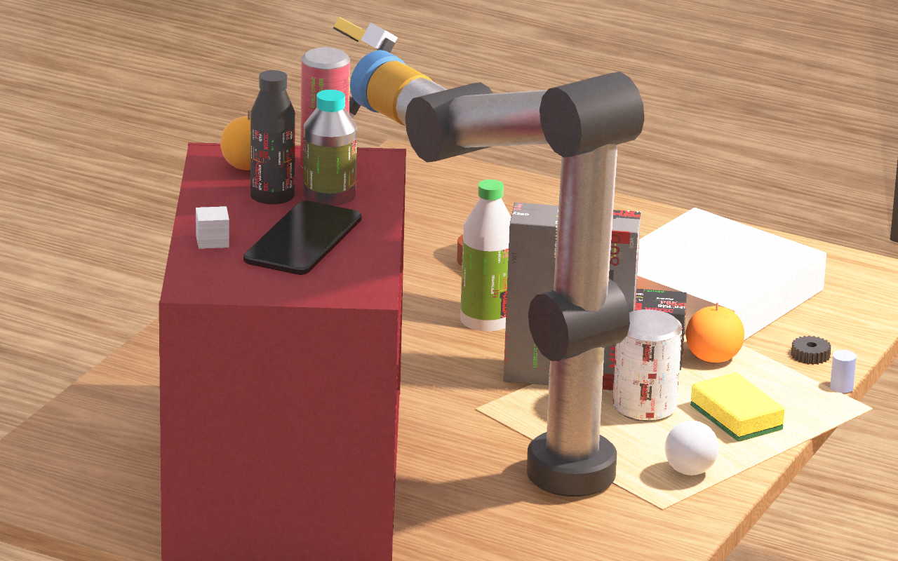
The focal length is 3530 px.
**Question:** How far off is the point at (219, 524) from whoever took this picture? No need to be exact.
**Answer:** 3.7 metres.

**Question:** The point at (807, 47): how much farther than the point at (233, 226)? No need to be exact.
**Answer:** 3.0 metres.

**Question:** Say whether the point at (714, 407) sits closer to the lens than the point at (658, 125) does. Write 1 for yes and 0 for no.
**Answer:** 1

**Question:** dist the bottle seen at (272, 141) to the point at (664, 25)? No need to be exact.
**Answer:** 3.2 metres.

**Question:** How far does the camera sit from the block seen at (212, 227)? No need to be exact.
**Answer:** 3.7 metres.

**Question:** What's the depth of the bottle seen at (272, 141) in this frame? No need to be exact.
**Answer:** 3.8 metres.

